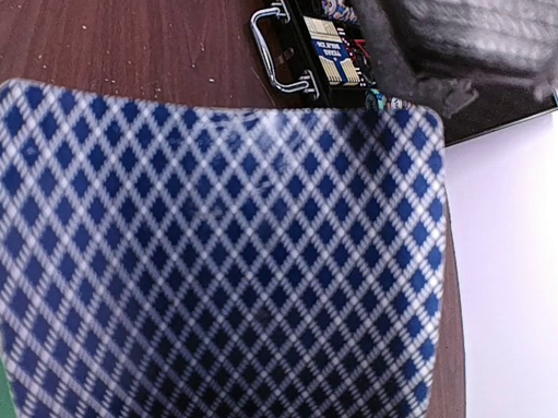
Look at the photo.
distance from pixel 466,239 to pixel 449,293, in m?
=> 0.093 m
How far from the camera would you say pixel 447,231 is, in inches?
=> 21.7 in
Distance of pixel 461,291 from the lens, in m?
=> 0.547 m
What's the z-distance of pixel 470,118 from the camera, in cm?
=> 47.1 cm
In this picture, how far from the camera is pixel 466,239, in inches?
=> 21.5 in
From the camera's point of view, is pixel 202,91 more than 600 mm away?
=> no
